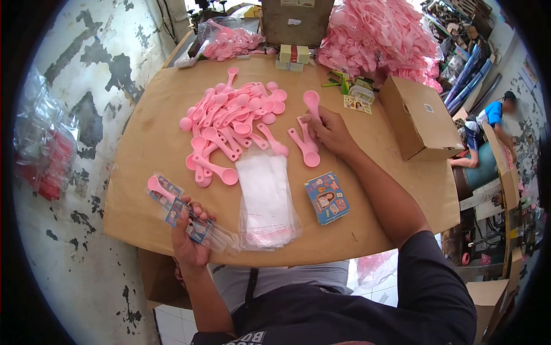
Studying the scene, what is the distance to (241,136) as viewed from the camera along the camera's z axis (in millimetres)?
408

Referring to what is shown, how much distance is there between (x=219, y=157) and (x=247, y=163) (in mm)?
72

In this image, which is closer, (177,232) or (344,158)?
(177,232)

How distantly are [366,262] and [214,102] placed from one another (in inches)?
29.05

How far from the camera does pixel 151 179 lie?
350 mm

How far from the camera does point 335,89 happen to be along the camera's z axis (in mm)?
511

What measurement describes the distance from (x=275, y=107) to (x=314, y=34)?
0.308 m

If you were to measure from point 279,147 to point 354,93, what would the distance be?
31.9cm

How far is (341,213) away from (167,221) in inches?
14.09

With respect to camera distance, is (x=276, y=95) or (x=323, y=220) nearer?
(x=323, y=220)

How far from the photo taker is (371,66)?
472mm

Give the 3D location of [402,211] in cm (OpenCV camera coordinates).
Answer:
(25.3, 9.1, 29.8)

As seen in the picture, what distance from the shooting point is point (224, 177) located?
365 mm

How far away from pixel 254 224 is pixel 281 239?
0.198 feet

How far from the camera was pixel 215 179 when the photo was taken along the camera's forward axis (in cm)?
37.3

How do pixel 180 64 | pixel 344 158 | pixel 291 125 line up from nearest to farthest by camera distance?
pixel 344 158, pixel 291 125, pixel 180 64

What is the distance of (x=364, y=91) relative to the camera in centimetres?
49.8

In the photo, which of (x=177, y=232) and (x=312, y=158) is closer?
(x=177, y=232)

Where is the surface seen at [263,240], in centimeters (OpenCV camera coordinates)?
(-3.7, 14.2, 32.2)

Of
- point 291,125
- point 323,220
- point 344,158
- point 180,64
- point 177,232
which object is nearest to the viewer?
point 177,232

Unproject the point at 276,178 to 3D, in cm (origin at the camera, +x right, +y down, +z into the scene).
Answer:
(-1.2, 2.1, 37.9)

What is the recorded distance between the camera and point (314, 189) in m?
0.360

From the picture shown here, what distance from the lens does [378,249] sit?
1.096 ft
